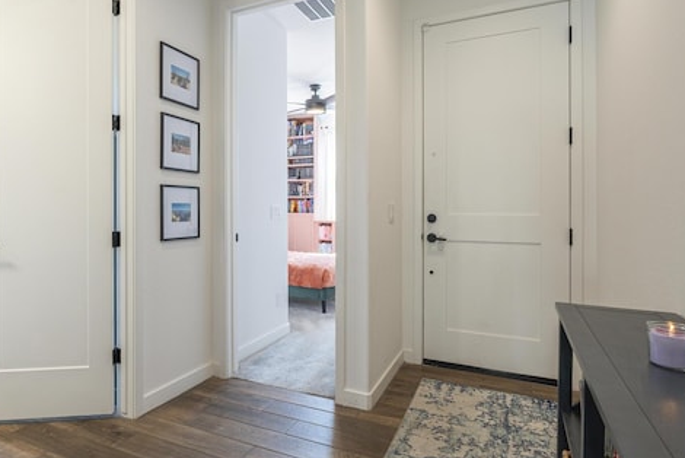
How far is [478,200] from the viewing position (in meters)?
2.88

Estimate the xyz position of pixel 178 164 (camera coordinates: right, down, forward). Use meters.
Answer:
(-0.98, -0.39, 2.36)

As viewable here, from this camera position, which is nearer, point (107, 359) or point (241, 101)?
point (107, 359)

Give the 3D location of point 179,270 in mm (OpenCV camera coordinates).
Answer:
(-989, 250, 2405)

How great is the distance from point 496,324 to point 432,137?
1.36 m

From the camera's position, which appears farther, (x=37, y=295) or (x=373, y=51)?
(x=373, y=51)

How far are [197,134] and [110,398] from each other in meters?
1.59

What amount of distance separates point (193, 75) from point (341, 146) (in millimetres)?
1050

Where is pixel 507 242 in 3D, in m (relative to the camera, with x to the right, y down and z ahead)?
(1.08, 0.09, 2.82)

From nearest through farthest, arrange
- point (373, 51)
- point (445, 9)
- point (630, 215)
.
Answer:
point (630, 215) → point (373, 51) → point (445, 9)

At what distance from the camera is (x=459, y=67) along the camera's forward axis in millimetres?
2885

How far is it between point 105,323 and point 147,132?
1.05 metres

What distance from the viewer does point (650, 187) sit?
5.19 ft

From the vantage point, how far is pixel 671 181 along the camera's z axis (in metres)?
1.39

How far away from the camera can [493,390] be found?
8.59ft

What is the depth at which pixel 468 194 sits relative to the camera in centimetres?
290

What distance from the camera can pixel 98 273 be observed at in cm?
206

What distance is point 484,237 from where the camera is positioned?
2872mm

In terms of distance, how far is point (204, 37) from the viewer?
2.59 meters

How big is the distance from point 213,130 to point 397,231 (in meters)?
1.43

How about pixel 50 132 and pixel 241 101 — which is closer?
pixel 50 132

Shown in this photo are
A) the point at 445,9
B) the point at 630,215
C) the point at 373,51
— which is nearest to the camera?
the point at 630,215

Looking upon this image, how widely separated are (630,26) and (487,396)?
201 centimetres
